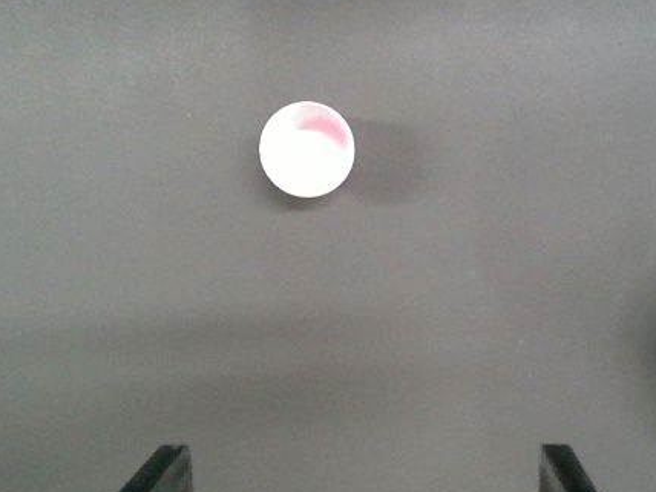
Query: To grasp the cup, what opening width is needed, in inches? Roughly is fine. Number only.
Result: 3
